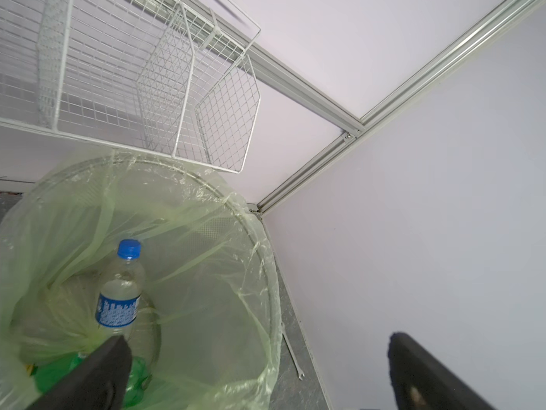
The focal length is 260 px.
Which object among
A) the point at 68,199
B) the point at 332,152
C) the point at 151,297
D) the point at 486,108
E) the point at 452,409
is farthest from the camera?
the point at 332,152

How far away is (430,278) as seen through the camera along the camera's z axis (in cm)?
61.5

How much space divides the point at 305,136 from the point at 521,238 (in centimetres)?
46.6

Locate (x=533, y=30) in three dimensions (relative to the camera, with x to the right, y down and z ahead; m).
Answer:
(0.485, -0.307, 0.527)

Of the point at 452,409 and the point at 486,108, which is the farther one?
the point at 486,108

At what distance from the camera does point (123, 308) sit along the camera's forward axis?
300mm

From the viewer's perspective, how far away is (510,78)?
0.545 meters

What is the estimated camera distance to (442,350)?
59.8 cm

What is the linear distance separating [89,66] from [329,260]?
669 mm

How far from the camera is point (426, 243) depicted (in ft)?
2.040

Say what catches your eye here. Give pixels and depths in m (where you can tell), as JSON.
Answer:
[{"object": "green bottle", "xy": [135, 379]}, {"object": "blue cap", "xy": [129, 249], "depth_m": 0.307}]

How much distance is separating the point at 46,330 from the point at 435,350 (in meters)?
0.735

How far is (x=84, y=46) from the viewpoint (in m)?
0.314

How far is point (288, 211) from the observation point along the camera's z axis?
2.753 feet

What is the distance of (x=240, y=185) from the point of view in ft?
2.466

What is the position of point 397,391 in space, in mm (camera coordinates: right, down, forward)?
(42, 59, 93)

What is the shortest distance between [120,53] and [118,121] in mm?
118

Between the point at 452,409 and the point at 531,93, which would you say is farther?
the point at 531,93
